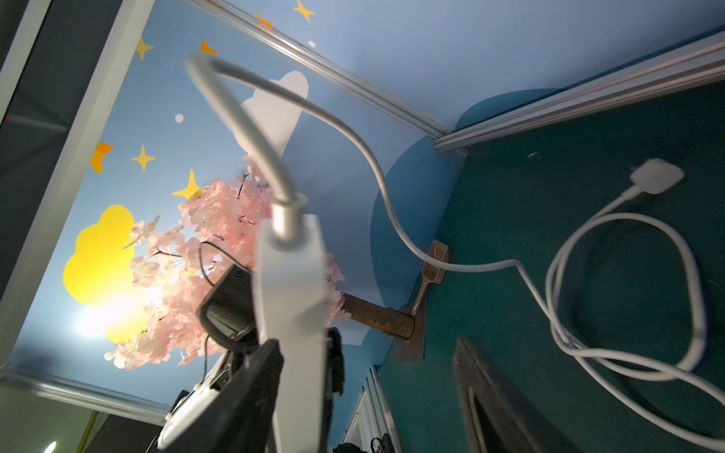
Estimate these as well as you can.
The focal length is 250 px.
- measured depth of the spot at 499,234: 52.0 cm.
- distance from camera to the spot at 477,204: 63.0 cm.
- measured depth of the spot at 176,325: 43.7 cm.
